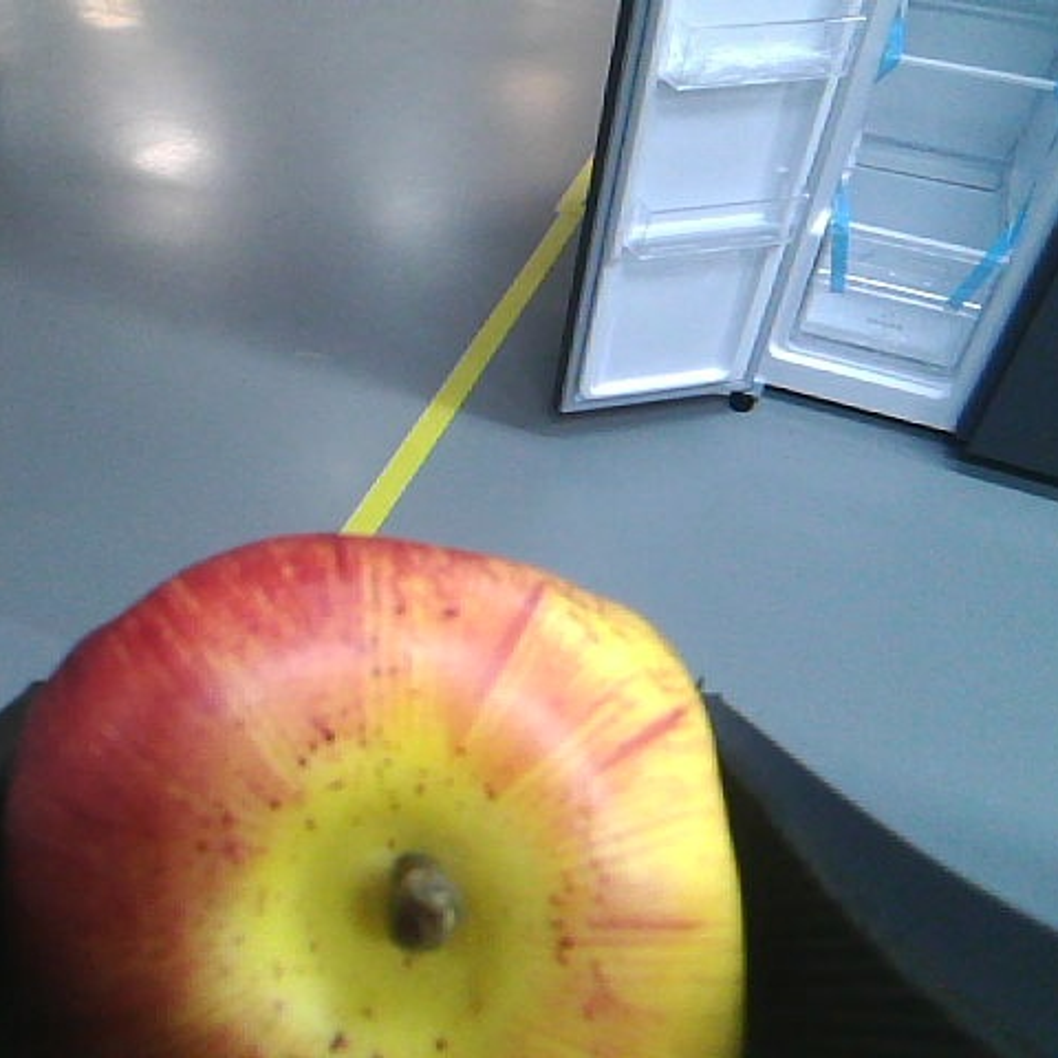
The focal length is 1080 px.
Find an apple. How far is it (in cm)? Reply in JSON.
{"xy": [366, 794], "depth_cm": 8.9}
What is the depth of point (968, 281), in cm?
183.7
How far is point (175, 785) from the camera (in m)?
0.09
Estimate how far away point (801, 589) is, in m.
1.72
